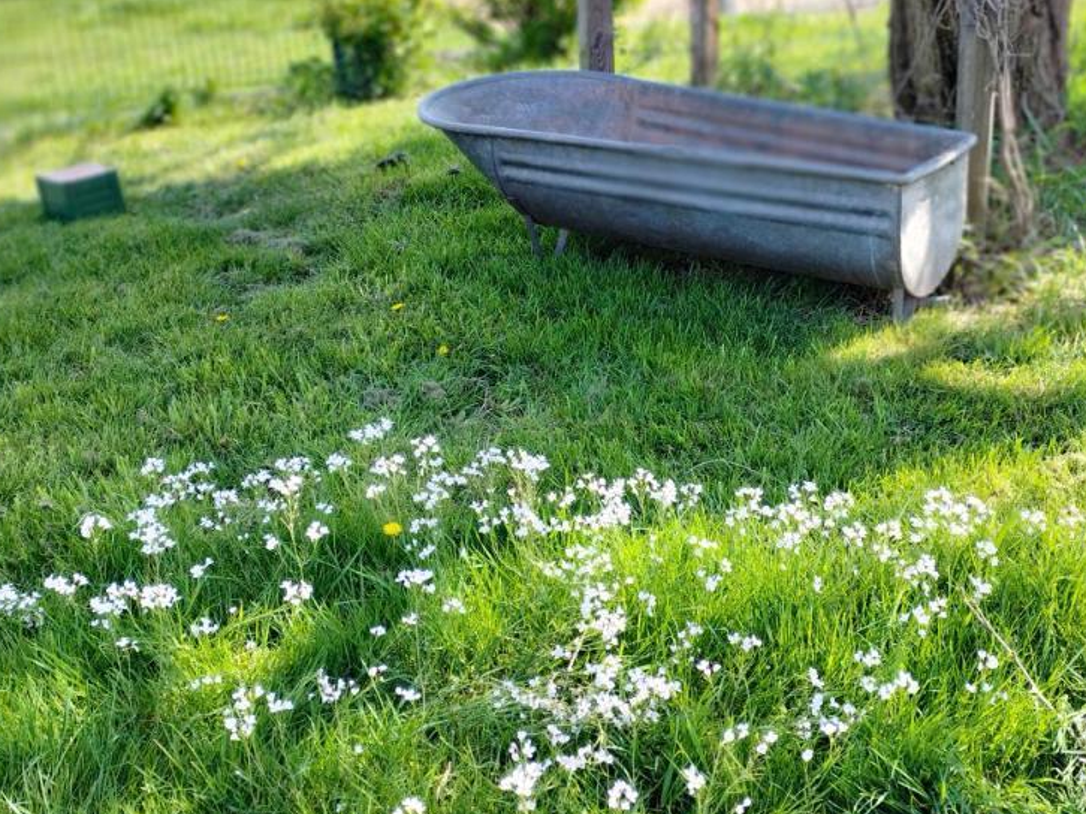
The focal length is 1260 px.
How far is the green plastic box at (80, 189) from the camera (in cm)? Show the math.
Endpoints: (38, 198), (121, 185)
True size ≈ 36.5 cm
Size in the image = √((121 − 38)² + (198 − 185)²) = 84 px
Distance from the camera = focal length × true size ÷ size in the image = 1260 × 36.5 ÷ 84 = 547.5 cm
